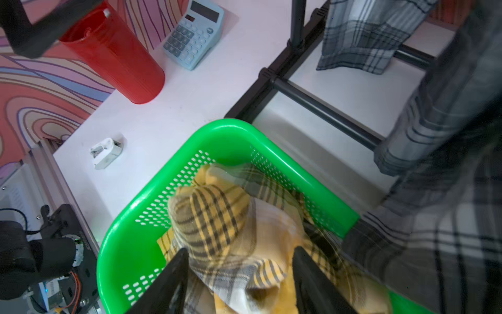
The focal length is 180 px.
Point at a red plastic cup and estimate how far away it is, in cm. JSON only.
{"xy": [100, 38], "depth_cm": 28.5}
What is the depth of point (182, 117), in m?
0.380
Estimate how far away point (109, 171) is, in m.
0.379
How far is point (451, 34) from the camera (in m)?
0.312
